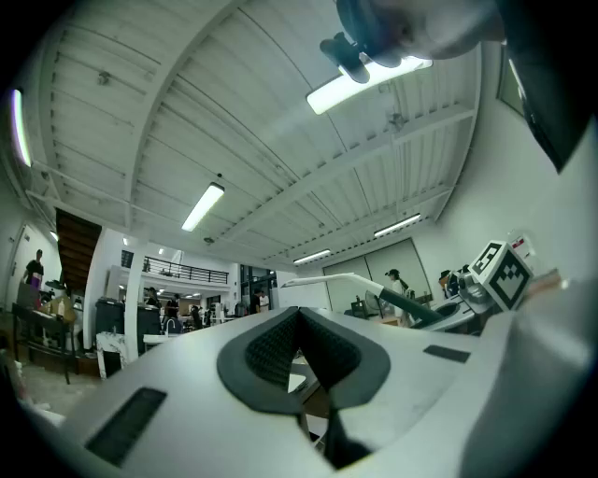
far object pixel (229, 136) vs pixel (261, 166): Pixel (261, 166).
pixel (320, 229) depth value: 3.4 m.
pixel (402, 238) camera depth: 4.2 m.
